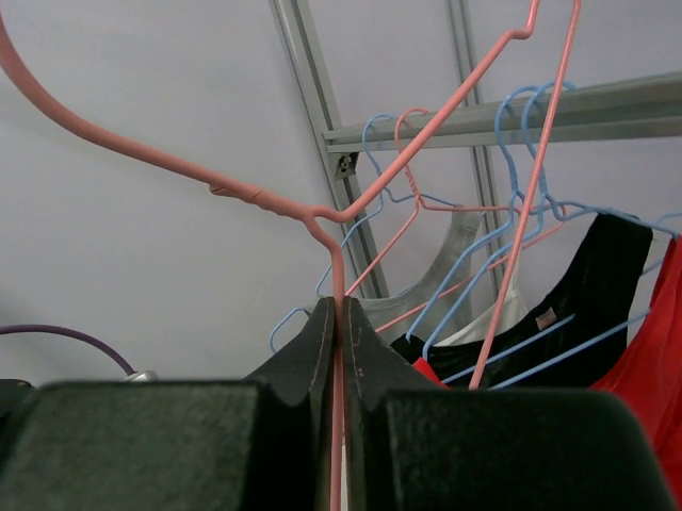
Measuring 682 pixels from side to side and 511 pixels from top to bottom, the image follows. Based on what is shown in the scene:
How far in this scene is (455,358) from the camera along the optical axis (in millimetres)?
366

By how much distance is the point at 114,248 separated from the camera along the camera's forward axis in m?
0.603

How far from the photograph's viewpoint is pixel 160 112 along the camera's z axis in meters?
0.589

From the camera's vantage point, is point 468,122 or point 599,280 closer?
point 468,122

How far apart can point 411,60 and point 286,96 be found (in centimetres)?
25.4

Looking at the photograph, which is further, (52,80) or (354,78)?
(354,78)

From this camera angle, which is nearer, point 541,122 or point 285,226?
point 541,122

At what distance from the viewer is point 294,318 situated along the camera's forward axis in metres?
0.747

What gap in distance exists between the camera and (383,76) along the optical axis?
733 millimetres

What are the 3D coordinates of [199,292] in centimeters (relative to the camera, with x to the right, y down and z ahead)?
(-22.9, 5.0, 66.8)

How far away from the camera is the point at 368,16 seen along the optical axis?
69.6cm

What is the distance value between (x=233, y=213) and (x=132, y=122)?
189 mm

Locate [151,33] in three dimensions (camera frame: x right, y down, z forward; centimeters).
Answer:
(-26.1, -31.2, 56.4)

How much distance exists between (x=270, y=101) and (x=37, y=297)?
44.0 centimetres

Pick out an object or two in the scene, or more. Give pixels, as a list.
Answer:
- hanger (341, 218)

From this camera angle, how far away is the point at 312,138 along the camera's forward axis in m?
0.598

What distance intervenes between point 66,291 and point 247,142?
34.2cm

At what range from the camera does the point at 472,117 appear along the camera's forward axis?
1.118 feet
